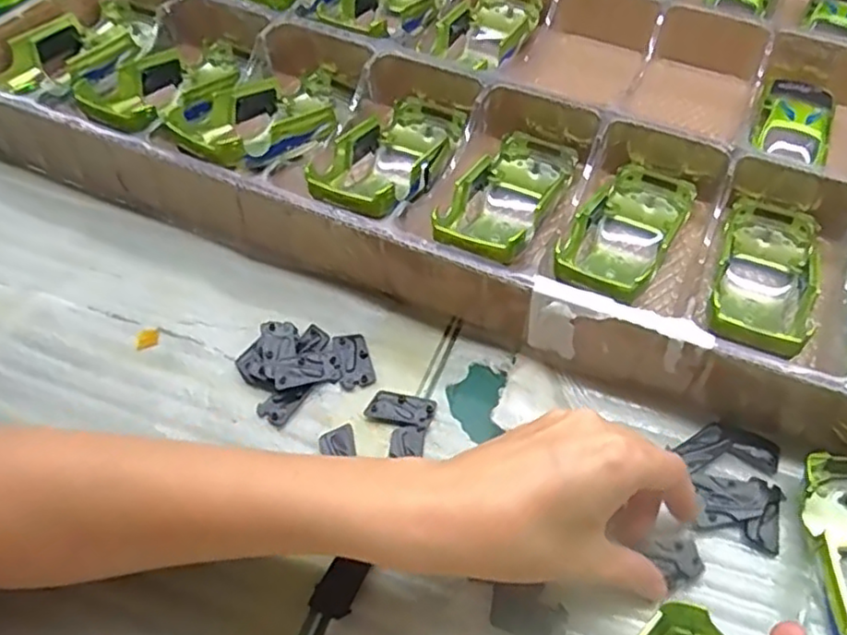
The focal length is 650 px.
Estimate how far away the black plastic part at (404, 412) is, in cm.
33.9
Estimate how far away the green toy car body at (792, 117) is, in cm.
44.5
